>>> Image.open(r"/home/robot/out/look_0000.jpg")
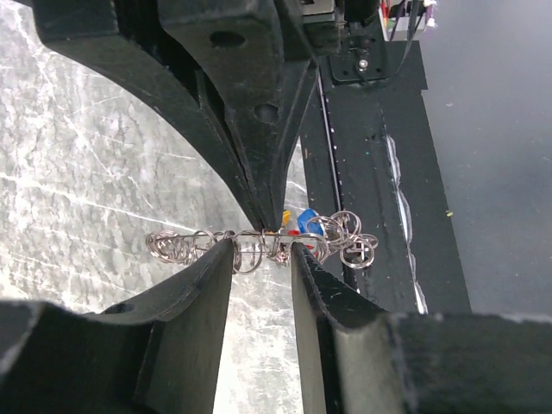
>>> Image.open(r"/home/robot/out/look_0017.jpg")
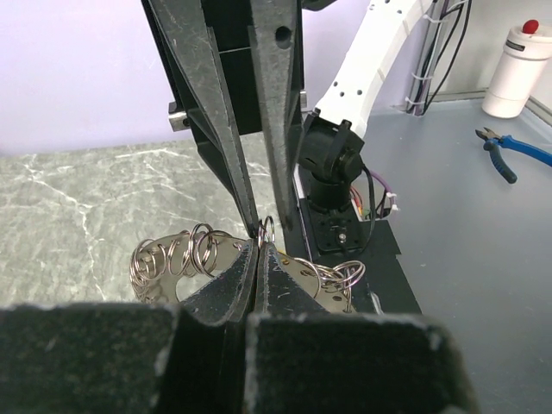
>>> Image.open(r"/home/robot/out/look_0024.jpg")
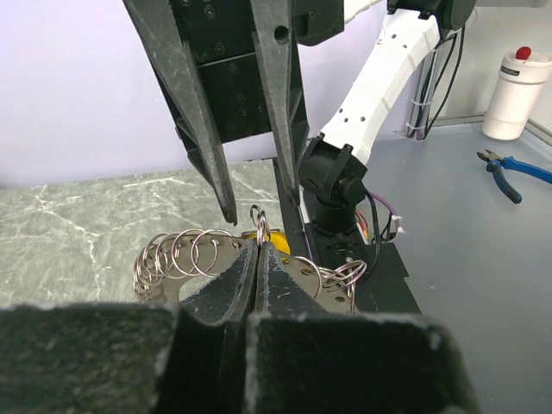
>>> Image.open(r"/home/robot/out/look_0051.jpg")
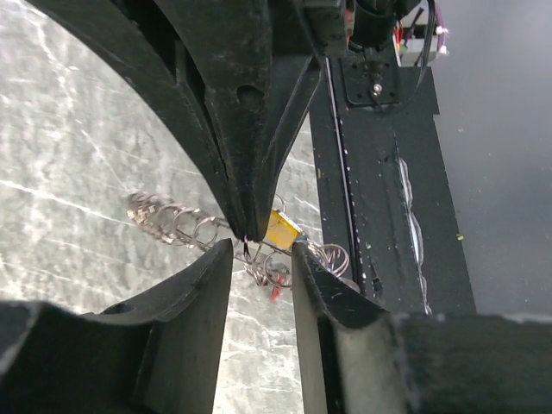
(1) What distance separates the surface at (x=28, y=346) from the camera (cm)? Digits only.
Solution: 3.4
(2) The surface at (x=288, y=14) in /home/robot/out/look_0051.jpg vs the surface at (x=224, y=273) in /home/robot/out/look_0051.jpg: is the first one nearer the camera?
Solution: yes
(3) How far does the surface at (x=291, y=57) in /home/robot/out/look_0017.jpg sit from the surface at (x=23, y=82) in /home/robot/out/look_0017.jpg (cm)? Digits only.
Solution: 71.7
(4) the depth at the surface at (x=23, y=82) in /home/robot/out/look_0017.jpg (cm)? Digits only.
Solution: 63.5
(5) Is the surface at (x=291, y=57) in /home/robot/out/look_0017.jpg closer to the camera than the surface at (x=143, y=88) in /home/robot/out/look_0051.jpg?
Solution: no
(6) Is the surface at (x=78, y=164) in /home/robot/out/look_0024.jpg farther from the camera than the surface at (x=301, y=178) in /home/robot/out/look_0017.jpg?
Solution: yes
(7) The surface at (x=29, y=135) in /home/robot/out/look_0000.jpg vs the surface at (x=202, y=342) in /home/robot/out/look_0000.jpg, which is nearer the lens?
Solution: surface at (x=202, y=342) in /home/robot/out/look_0000.jpg
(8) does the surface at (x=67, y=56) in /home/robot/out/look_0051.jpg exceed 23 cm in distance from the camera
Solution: yes
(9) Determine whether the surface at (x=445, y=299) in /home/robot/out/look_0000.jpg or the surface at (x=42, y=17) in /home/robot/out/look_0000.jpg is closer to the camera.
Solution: surface at (x=42, y=17) in /home/robot/out/look_0000.jpg
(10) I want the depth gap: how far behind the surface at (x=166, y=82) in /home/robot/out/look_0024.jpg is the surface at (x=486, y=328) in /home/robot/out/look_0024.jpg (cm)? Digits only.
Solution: 24.1
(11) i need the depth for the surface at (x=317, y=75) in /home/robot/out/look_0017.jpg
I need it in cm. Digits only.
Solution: 69.9
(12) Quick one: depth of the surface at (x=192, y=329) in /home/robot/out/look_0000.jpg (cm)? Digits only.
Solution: 8.4
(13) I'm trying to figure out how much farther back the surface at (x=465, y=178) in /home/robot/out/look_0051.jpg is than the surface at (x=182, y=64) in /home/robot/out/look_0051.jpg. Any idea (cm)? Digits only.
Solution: 30.5
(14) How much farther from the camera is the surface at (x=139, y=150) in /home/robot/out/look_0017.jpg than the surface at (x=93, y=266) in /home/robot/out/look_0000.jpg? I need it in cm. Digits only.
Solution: 33.0
